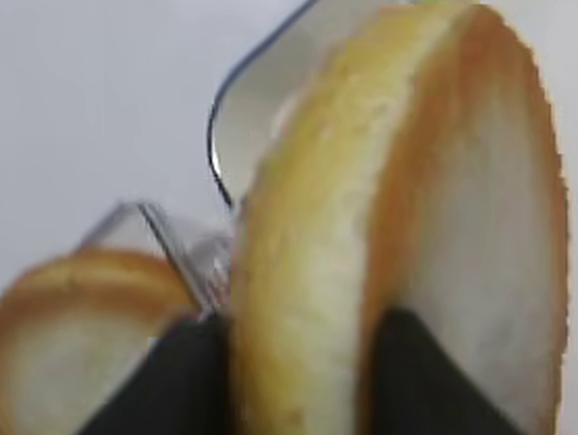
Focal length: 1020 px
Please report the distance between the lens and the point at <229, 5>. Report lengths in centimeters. 36.9 centimeters
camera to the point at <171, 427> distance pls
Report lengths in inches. 3.5 inches
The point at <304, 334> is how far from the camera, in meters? 0.106 meters
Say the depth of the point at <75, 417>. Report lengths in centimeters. 33.9 centimeters
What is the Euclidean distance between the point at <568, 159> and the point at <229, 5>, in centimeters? 13.7 centimeters
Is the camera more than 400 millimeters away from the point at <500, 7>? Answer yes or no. no
